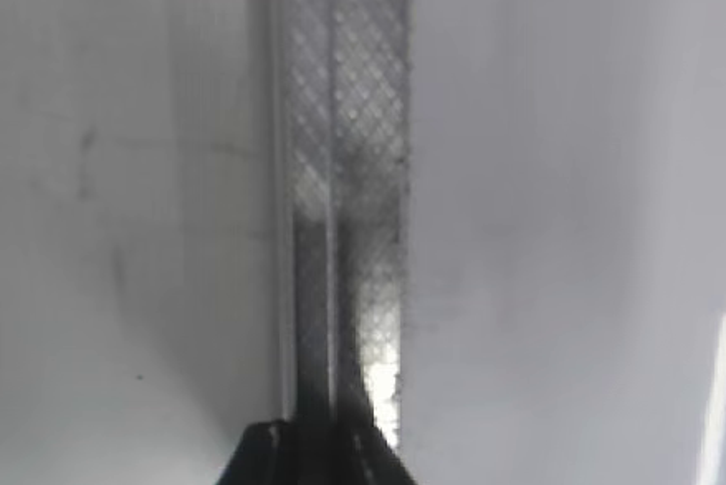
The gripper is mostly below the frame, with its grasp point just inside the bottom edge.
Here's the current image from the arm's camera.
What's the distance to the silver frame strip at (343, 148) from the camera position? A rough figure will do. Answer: 4 inches
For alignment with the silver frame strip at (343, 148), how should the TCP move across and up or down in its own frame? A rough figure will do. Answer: 0 inches to the right; 2 inches up
